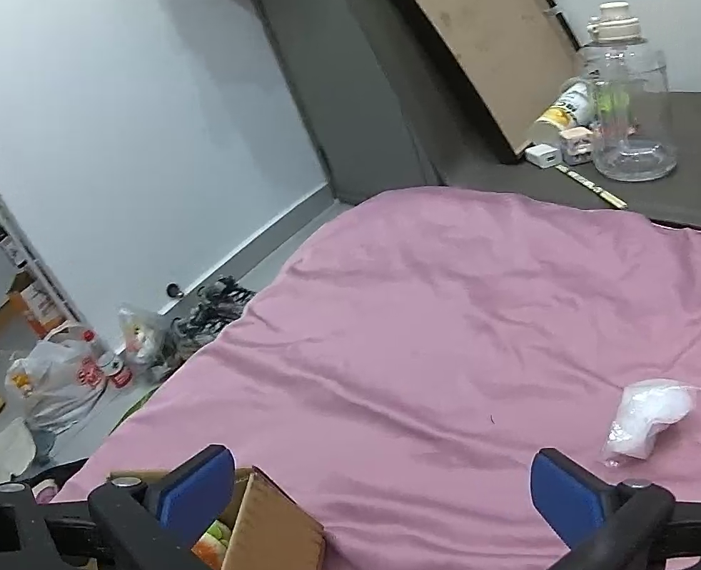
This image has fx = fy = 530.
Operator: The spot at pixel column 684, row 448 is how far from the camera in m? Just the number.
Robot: 0.294
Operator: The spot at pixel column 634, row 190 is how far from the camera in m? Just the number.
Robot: 0.586
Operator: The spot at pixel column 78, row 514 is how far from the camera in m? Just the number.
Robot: 0.081
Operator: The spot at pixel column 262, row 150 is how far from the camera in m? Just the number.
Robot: 1.643
